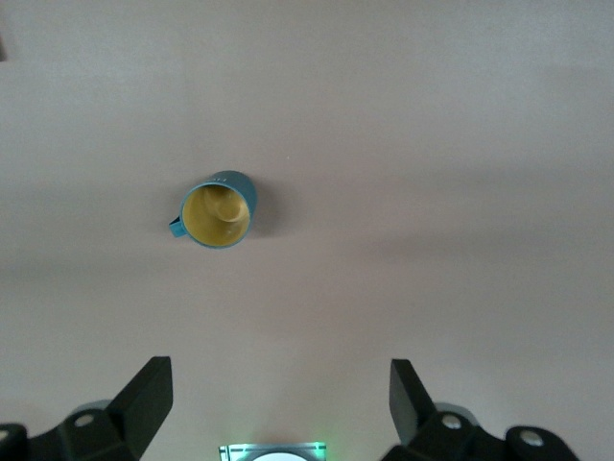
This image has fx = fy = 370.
As seen by the hand camera, should the hand move up or down to line up on the handle? -> up
What left/right and up/down correction puts the cup dead ahead of the jaws? Roughly is fine. -> left: 12 centimeters and up: 5 centimeters
left/right distance from the fingertips to the handle
Roughly is fine. -> left: 15 centimeters
Approach-axis distance from fingertips to the cup, please. Roughly is fine. -> 38 centimeters
